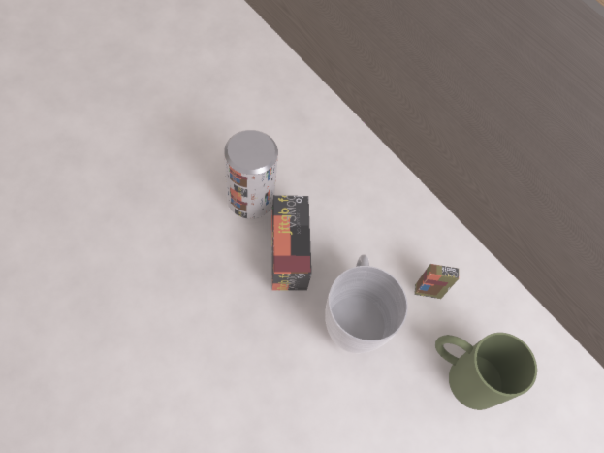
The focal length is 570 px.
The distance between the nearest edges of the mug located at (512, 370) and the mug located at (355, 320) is 4.8 cm.
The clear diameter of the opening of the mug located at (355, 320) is 9.0 cm.
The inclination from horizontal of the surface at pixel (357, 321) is 0°.
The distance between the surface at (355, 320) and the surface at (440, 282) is 11.9 cm.
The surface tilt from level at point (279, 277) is 89°.
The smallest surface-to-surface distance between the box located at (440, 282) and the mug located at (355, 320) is 4.5 cm.
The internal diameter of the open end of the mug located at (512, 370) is 6.7 cm.
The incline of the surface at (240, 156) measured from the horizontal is 0°.
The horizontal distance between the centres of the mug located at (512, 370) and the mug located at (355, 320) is 16.5 cm.
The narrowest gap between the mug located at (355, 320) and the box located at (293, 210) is 3.1 cm.
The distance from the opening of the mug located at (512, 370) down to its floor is 9.0 cm.
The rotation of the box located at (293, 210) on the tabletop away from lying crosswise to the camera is 88°.
